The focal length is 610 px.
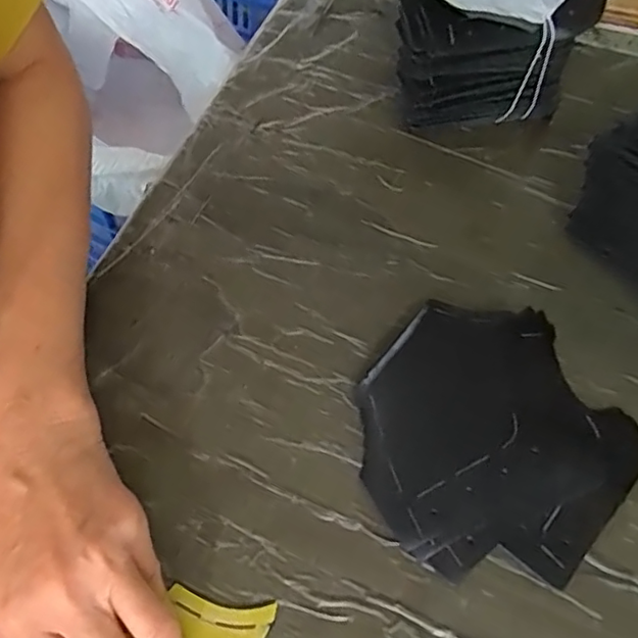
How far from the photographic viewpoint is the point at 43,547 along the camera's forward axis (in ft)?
0.782

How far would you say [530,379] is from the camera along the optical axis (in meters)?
0.364

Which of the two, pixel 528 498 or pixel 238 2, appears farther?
pixel 238 2

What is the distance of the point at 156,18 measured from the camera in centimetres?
77.8

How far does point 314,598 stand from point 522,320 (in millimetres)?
202

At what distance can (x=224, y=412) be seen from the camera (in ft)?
1.132

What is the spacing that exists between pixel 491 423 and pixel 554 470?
40 mm

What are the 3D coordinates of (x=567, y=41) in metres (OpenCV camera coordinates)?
(0.150, -0.171, 0.395)

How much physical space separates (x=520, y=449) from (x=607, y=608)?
81mm

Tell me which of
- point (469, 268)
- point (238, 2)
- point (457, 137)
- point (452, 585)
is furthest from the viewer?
point (238, 2)

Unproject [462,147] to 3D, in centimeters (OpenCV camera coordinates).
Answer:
(10.1, -12.4, 45.4)

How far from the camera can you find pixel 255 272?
1.283ft

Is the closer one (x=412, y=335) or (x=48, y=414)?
(x=48, y=414)

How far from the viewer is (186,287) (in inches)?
14.97

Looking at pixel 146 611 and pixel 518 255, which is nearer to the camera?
pixel 146 611

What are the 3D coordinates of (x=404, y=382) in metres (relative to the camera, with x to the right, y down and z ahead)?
(0.046, 0.035, 0.352)

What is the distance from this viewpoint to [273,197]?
0.423 metres

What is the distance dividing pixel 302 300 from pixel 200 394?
0.087m

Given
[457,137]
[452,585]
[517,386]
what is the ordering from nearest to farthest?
[452,585]
[517,386]
[457,137]

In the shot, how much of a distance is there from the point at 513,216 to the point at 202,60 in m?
0.482

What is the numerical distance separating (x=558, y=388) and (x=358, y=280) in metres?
0.130

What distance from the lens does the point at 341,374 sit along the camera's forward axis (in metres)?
0.365

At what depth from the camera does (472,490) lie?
32.8 cm
